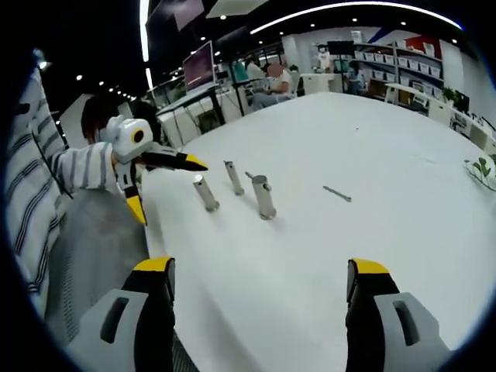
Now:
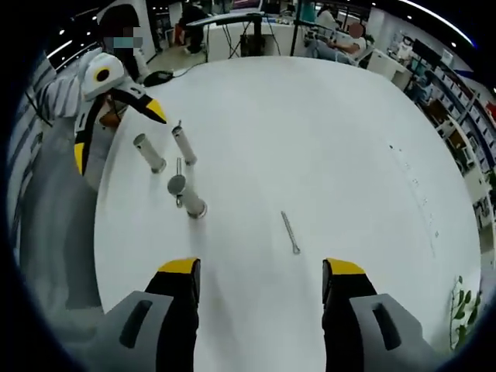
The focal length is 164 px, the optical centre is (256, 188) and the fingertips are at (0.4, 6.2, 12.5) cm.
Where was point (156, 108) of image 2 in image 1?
[194, 159]
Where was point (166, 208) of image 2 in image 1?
[240, 224]
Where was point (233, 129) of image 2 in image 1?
[254, 166]
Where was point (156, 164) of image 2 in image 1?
[211, 204]
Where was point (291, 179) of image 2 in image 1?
[314, 171]
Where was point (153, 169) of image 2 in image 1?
[209, 208]
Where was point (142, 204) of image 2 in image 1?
[214, 235]
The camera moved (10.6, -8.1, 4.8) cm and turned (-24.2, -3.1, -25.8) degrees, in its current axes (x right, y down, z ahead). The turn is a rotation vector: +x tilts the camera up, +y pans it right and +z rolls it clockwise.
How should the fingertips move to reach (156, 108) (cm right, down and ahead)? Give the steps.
Match in image 1: (194, 159)
Lens distortion: too large to triangulate
Depth by eye ~ 20.0 cm
Right of the camera ~ -15.7 cm
Down from the camera ~ -12.6 cm
From the fingertips = (right, down, depth) - fingertips = (-15.7, -12.6, 20.0) - (0.4, 6.2, 12.5) = (-16.1, -18.8, 7.5) cm
If I closed now, would that point be between the fingertips? no
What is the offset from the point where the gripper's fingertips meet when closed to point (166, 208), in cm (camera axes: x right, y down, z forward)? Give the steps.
Match in image 1: (240, 224)
Lens distortion: too large to triangulate
Depth by eye ~ 18.9 cm
Right of the camera ~ -11.6 cm
Down from the camera ~ 2.5 cm
From the fingertips = (right, down, depth) - fingertips = (-11.6, 2.5, 18.9) - (0.4, 6.2, 12.5) = (-12.0, -3.7, 6.4) cm
If I closed now, would that point be between the fingertips? no
